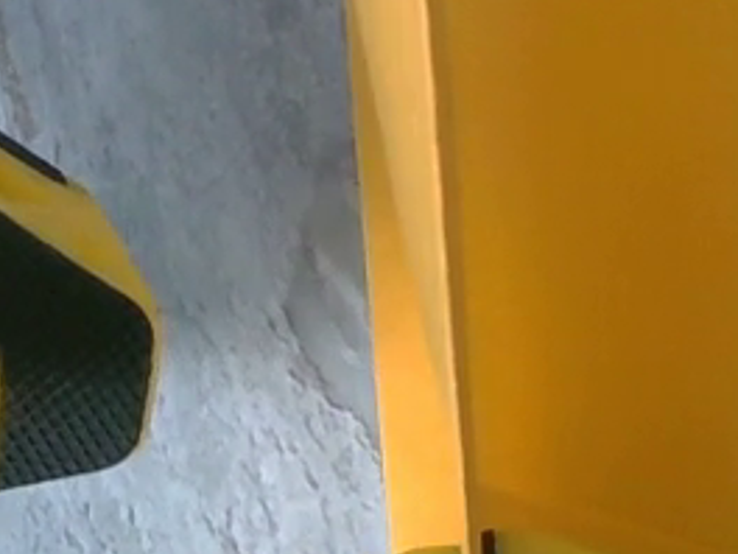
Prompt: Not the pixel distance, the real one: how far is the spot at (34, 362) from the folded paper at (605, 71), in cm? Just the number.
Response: 6.1

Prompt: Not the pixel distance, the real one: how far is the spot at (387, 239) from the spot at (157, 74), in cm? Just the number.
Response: 6.6

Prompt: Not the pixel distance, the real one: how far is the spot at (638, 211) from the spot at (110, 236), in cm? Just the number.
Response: 5.7

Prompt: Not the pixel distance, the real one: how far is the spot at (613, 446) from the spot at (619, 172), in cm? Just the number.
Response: 2.5

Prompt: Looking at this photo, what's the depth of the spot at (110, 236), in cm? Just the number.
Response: 12.2

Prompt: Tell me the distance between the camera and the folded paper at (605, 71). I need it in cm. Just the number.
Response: 10.3

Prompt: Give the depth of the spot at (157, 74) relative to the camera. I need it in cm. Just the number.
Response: 17.8

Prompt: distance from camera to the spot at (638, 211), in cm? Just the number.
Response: 10.0

